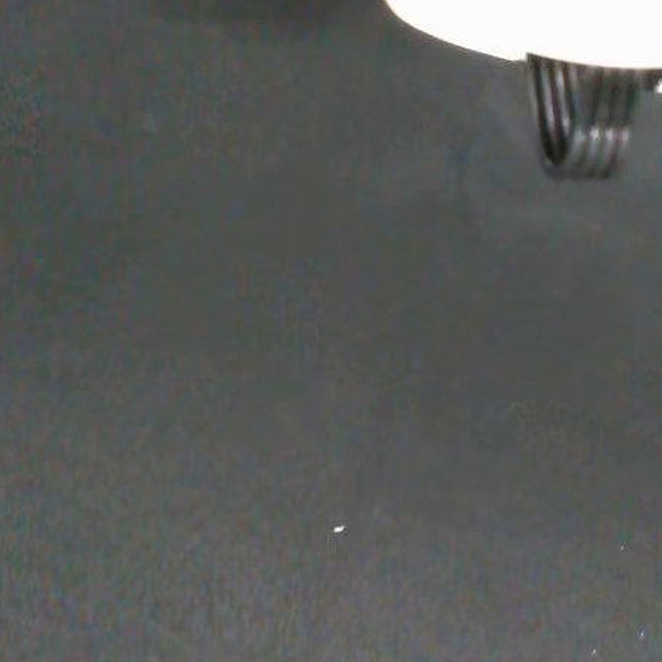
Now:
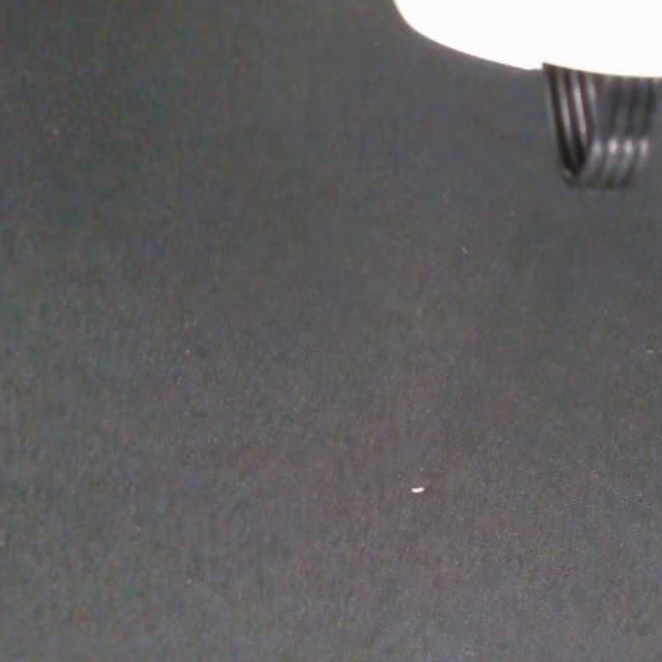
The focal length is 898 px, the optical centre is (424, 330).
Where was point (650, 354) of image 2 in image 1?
[515, 406]
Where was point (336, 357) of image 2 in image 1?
[268, 424]
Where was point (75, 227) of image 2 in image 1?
[54, 333]
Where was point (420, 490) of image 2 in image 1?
[341, 529]
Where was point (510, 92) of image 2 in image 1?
[394, 213]
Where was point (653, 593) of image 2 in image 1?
[533, 601]
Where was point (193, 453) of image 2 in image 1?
[151, 512]
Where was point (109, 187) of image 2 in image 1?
[82, 300]
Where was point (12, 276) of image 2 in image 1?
[0, 375]
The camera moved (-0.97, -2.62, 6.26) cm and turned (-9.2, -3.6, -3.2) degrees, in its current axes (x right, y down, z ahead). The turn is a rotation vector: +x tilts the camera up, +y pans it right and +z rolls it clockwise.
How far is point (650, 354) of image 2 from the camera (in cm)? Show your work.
Same point in image 1: (515, 406)
Lens distortion: small
Without the rotation = (515, 406) rotated by (9.2, 3.6, 3.2) degrees = (572, 268)
Disparity in y = 268 − 354 = -86 px
Pixels from centre = 268 − 330 = -62 px
Depth = (focal length × move down − pixels from centre × move ahead) ÷ disparity = (898 × (-2.62) − (-62) × 6.26) ÷ (-86) = (-2352.76 − (-388.12)) ÷ (-86) = -1964.64 ÷ (-86) = 22.8 cm
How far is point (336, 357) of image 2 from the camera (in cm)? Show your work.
Same point in image 1: (268, 424)
Lens distortion: small
Without the rotation = (268, 424) rotated by (9.2, 3.6, 3.2) degrees = (325, 272)
Disparity in y = 272 − 357 = -85 px
Pixels from centre = 272 − 330 = -58 px
Depth = (focal length × move down − pixels from centre × move ahead) ÷ disparity = (898 × (-2.62) − (-58) × 6.26) ÷ (-85) = (-2352.76 − (-363.08)) ÷ (-85) = -1989.68 ÷ (-85) = 23.4 cm
